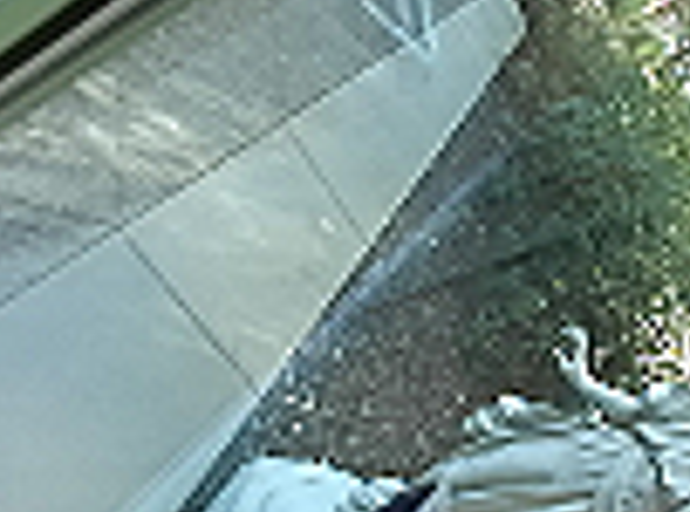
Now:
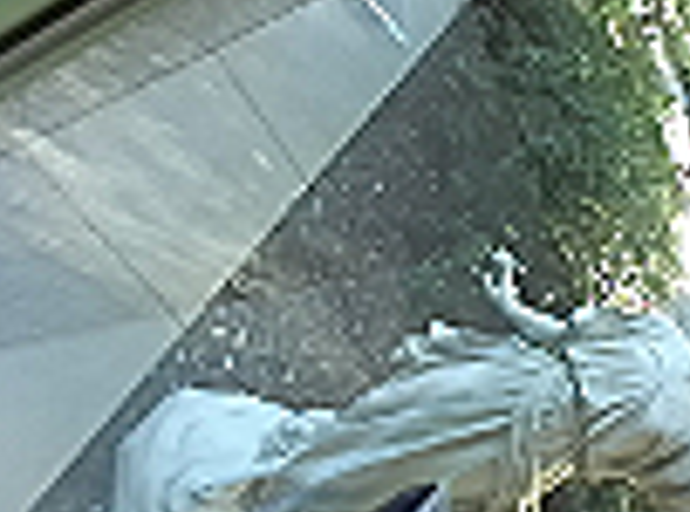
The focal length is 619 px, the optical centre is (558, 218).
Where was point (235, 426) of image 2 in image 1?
[309, 496]
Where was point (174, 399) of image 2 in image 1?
[250, 467]
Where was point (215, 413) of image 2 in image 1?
[290, 481]
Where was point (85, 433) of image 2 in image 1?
[164, 497]
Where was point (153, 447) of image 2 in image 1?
out of view
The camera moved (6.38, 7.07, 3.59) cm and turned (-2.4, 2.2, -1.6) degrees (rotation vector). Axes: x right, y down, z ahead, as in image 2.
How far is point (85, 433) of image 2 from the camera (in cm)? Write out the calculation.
Same point in image 1: (164, 497)
Lens distortion: small
Without the rotation = (164, 497) rotated by (2.4, -2.2, 1.6) degrees = (130, 462)
Parallax in x = 130 - 85 = 45 px
Pixels from centre = 130 - 558 = -428 px
Depth = (focal length × move right - pixels from centre × move ahead) / parallax = (619 × 6.38 - (-428) × 3.59) / 45 = (3949.22 - (-1536.52)) / 45 = 5485.74 / 45 = 121.9 cm
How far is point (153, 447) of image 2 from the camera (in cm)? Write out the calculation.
Same point in image 1: out of view, so can't triangulate
Depth ≈ 118.9 cm
